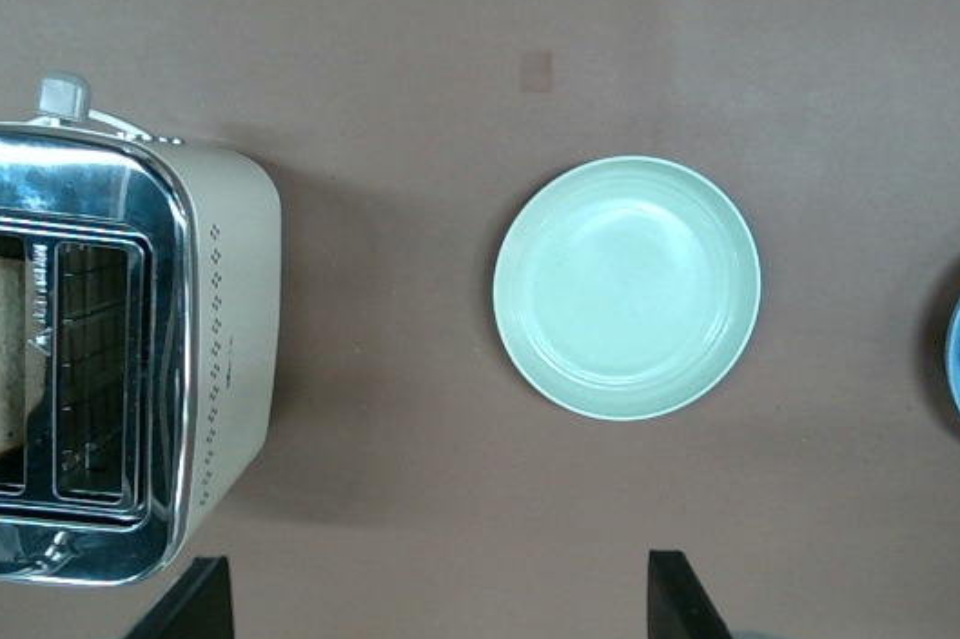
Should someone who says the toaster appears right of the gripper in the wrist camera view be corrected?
Yes

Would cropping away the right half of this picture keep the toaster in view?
Yes

